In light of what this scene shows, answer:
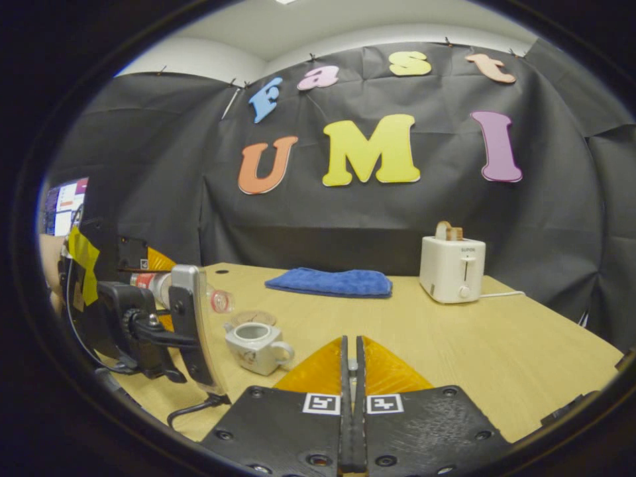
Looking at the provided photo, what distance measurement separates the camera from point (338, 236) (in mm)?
748

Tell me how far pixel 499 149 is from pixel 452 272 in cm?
50.2

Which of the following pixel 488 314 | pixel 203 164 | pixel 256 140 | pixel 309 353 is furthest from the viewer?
pixel 203 164

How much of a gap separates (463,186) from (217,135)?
142.5 centimetres

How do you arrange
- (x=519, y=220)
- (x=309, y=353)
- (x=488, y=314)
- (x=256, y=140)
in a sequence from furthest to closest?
1. (x=256, y=140)
2. (x=519, y=220)
3. (x=488, y=314)
4. (x=309, y=353)

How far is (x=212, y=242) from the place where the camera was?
43.04 inches

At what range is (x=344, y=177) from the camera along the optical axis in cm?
74.3

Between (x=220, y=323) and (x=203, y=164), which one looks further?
(x=203, y=164)

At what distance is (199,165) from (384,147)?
3.533 feet

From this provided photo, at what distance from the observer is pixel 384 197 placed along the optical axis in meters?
0.671

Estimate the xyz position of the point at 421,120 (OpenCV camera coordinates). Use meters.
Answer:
(0.346, -0.492, 0.583)

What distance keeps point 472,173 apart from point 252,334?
0.725 metres

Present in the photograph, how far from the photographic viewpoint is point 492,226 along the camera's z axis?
0.499 meters

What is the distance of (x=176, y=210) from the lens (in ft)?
3.283

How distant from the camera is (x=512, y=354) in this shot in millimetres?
155

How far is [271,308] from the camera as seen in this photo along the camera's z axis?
1.491ft

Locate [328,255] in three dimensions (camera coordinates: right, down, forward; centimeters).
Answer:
(3.7, 7.1, 77.6)

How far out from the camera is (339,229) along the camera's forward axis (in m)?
0.741

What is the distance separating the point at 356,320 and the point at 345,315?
1.36 inches

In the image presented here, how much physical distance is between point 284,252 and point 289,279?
249 mm

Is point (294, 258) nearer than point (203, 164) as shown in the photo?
Yes

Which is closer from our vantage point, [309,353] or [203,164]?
[309,353]

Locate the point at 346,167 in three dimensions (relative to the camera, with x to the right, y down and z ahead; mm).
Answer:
(96, -298, 738)
